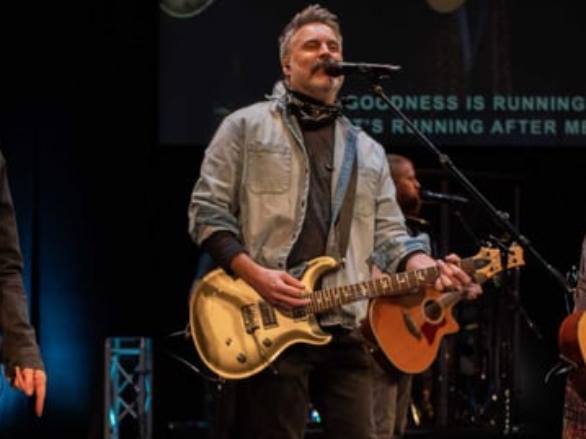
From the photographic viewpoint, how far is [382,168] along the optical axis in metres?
4.55

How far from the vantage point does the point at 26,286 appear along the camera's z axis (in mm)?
9364

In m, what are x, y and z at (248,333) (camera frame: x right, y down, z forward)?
(-0.13, 0.35, 4.30)

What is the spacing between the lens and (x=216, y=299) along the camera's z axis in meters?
4.43

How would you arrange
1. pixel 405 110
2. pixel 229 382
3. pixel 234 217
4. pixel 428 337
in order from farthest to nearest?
pixel 405 110, pixel 229 382, pixel 428 337, pixel 234 217

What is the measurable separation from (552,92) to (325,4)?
1627 mm

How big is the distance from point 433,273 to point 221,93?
210 inches

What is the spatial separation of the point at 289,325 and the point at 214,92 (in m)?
5.44

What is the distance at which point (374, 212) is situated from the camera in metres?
4.51

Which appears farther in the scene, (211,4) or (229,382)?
(211,4)

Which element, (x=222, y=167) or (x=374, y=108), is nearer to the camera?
(x=222, y=167)

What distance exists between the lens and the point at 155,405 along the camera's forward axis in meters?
10.1

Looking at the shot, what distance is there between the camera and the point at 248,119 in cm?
443

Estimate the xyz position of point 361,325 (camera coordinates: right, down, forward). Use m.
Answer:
(0.22, 0.34, 4.58)

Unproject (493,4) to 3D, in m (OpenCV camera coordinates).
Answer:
(1.35, -1.45, 9.59)

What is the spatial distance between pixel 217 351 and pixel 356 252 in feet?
1.74

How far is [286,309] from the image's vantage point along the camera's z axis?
13.7 ft

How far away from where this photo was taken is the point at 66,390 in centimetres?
975

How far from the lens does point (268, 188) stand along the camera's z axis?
4348 mm

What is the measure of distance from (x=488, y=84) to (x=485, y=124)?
10.8 inches

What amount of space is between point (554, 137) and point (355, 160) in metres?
5.35

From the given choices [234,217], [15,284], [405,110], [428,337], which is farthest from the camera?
[405,110]

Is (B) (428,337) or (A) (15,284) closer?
(A) (15,284)
